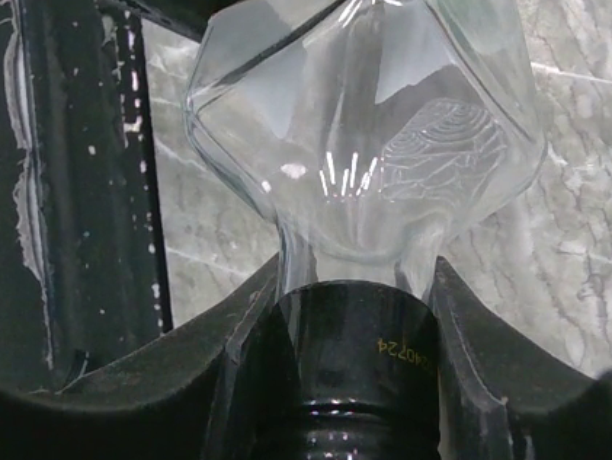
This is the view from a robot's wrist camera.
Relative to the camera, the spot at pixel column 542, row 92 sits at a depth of 10.3 in.
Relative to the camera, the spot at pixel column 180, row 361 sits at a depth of 3.5 in.
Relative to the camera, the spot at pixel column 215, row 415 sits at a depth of 3.3 in.
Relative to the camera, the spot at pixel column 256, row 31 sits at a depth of 5.1 in.
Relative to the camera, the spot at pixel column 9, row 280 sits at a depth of 13.6 in.
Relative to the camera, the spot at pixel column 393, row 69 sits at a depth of 4.4 in.
